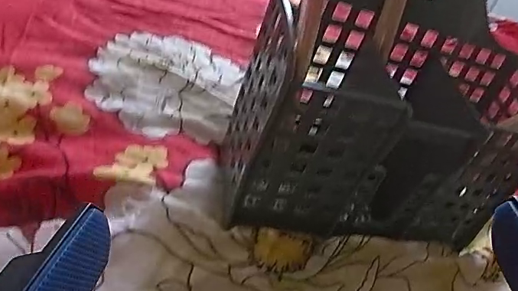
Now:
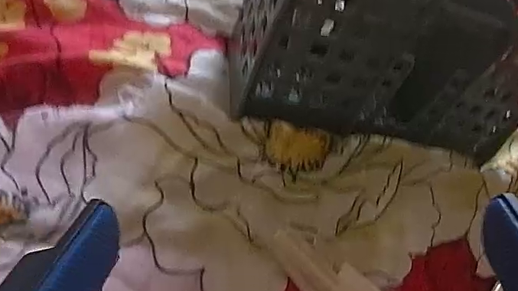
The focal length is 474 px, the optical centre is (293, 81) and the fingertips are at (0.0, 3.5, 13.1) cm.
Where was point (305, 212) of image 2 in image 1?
out of view
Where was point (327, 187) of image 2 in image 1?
[310, 284]
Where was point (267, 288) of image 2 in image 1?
out of view
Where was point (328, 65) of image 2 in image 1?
[308, 178]
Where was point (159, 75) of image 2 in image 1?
[157, 189]
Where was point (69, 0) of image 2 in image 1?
[73, 115]
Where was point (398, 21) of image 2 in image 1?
[367, 141]
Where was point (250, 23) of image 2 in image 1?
[237, 139]
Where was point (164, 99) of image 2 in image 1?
[162, 212]
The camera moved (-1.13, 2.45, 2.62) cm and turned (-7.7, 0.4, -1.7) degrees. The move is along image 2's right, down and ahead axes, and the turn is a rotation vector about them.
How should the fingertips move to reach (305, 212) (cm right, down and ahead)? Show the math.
Match in image 1: out of view, so can't triangulate
Depth by eye: about 20.3 cm
Right of the camera = (x - centre x) * depth / focal length = (305 - 293) * 20.3 / 474 = 0.5 cm
Down from the camera = (y - centre y) * depth / focal length = (212 - 81) * 20.3 / 474 = 5.6 cm
From the fingertips = (right, down, depth) - fingertips = (0.5, 5.6, 20.3) - (0.0, 3.5, 13.1) = (0.5, 2.1, 7.2) cm
Between the fingers? no
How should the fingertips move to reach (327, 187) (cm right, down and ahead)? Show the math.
Match in image 1: (310, 284)
Lens distortion: large, but it has little effect on this depth
With the camera's turn undone = (310, 284) rotated by (7.7, -0.4, 1.7) degrees = (301, 213)
Shift in x = 301 - 327 = -26 px
Pixels from centre = 301 - 293 = 8 px
Depth = (focal length * move right - pixels from centre * move ahead) / shift = (474 * (-1.13) - 8 * 2.62) / (-26) = (-535.62 - 20.96) / (-26) = -556.58 / (-26) = 21.4 cm
Right of the camera = (x - centre x) * depth / focal length = (327 - 293) * 21.4 / 474 = 1.5 cm
Down from the camera = (y - centre y) * depth / focal length = (187 - 81) * 21.4 / 474 = 4.8 cm
From the fingertips = (right, down, depth) - fingertips = (1.5, 4.8, 21.4) - (0.0, 3.5, 13.1) = (1.5, 1.3, 8.3) cm
Between the fingers? no
